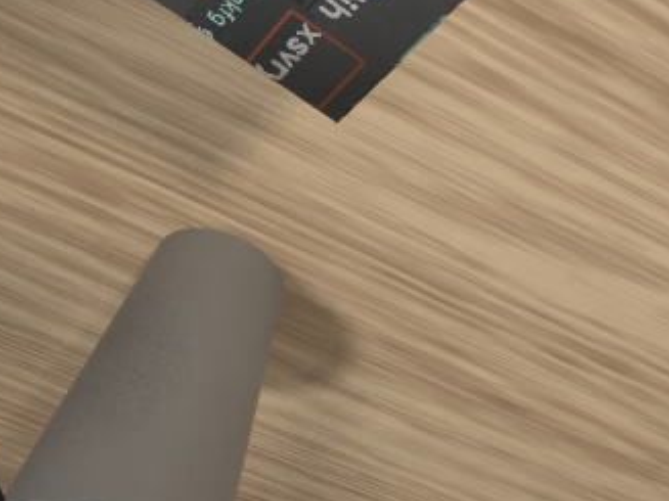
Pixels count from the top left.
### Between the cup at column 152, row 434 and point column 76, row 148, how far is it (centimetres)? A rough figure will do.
10 cm.

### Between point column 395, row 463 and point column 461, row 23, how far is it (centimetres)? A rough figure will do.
24 cm.

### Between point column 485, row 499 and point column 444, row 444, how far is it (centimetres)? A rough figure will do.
5 cm.

